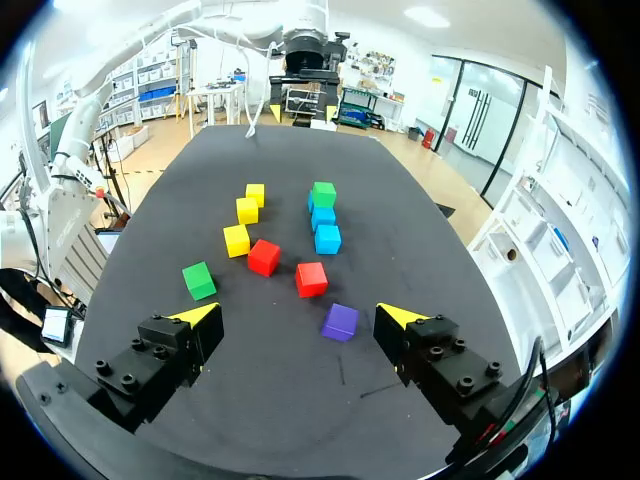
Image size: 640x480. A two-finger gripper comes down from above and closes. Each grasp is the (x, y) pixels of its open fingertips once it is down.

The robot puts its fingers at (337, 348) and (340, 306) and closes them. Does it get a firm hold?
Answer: Yes

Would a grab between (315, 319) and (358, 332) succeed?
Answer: Yes

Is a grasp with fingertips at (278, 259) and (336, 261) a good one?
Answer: No

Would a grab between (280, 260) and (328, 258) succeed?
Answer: No

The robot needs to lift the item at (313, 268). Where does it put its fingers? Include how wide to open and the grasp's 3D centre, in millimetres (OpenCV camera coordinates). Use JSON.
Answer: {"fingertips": [[288, 285], [328, 281]], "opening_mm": 51, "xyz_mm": [3, 62, 255]}

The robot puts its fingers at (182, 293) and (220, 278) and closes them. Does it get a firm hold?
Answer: Yes

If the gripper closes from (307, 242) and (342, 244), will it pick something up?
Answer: Yes

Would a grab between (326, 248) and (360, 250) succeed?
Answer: No

